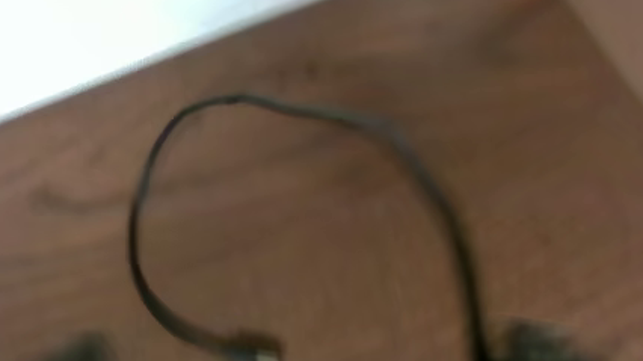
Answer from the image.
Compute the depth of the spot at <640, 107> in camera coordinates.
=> 33.1 centimetres.
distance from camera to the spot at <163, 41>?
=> 34.2 centimetres.
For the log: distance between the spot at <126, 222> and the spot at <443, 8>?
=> 27.0 centimetres.
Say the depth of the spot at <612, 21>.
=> 33.3 centimetres.
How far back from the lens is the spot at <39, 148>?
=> 33.3 centimetres.
